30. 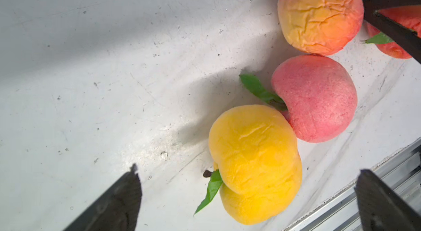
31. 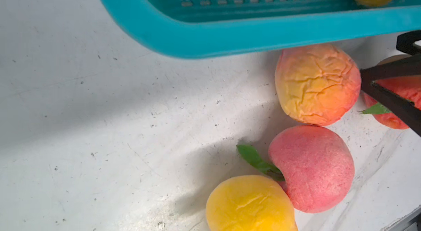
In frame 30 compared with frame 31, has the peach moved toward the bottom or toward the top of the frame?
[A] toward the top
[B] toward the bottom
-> A
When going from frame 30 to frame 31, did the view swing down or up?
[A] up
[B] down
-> A
